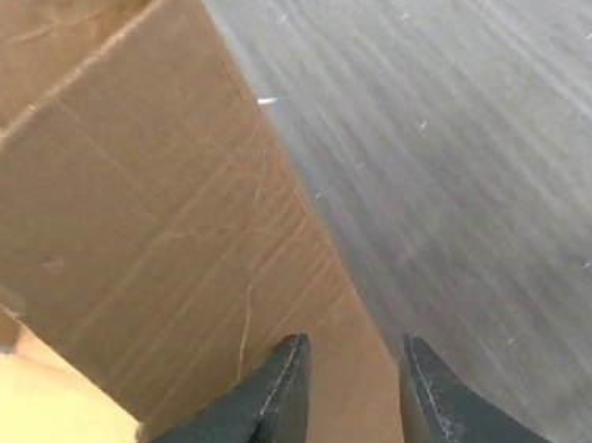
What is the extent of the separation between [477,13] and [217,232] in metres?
0.226

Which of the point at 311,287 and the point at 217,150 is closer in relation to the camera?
the point at 217,150

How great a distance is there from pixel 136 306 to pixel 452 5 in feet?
0.829

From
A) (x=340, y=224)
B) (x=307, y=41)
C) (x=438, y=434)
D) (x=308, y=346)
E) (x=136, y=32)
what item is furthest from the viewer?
(x=307, y=41)

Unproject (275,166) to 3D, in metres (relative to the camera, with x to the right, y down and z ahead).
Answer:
(-0.004, -0.011, 0.133)

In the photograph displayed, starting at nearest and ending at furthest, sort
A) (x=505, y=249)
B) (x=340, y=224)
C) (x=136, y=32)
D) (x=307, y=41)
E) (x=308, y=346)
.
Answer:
1. (x=136, y=32)
2. (x=308, y=346)
3. (x=505, y=249)
4. (x=340, y=224)
5. (x=307, y=41)

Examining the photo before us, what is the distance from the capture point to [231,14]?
16.39 inches

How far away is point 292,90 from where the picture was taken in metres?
0.356

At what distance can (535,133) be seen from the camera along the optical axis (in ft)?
0.840

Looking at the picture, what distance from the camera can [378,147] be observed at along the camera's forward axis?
0.304m

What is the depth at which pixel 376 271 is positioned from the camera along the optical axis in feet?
0.910

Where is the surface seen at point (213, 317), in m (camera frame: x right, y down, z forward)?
(-0.017, 0.020, 0.129)

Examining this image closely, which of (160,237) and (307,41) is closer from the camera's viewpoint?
(160,237)

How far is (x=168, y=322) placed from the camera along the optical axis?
0.121m

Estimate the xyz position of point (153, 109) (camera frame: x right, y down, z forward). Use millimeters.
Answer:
(-24, -19, 111)

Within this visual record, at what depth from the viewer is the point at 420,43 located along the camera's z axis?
1.024 feet

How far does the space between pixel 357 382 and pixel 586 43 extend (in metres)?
0.182

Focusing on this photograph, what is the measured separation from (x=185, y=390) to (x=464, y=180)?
0.586ft

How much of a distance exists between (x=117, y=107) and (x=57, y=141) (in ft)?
0.038

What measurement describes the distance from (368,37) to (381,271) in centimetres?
13.5

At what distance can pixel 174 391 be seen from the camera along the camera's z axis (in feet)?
0.411

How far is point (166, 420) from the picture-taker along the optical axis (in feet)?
0.410
